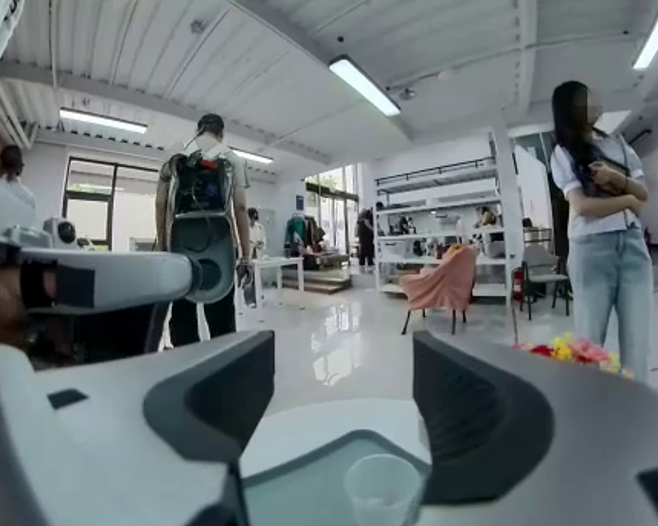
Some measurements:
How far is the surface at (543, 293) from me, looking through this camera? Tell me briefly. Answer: 8.5 feet, roughly.
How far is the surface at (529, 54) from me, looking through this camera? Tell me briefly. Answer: 4.1 feet, roughly.
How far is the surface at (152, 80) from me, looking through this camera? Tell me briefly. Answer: 5.9 feet, roughly.
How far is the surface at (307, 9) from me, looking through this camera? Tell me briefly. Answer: 4.0 feet, roughly.
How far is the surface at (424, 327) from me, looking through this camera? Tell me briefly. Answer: 8.0 feet, roughly.
